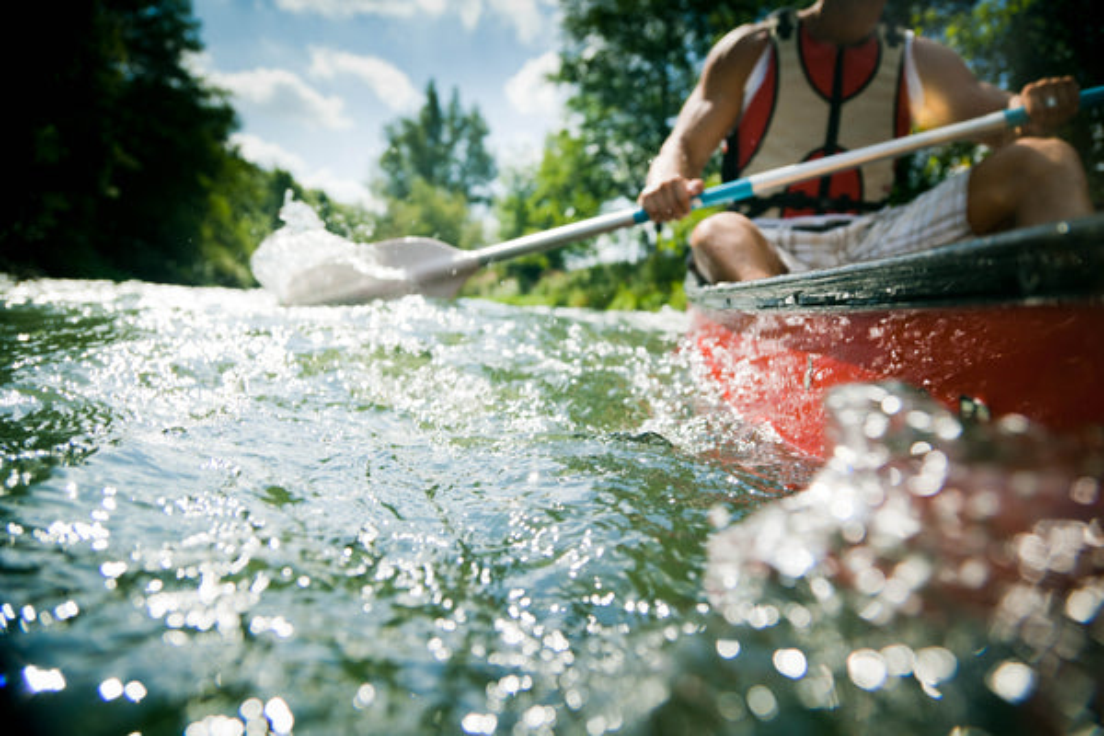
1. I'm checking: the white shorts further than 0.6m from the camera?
Yes.
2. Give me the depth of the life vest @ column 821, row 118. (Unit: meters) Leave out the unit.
1.364
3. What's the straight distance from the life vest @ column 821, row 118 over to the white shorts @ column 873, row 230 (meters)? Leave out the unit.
0.315
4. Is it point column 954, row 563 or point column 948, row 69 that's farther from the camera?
point column 948, row 69
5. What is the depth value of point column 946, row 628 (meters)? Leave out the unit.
0.496
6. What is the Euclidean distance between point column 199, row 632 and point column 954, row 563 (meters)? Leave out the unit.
0.595
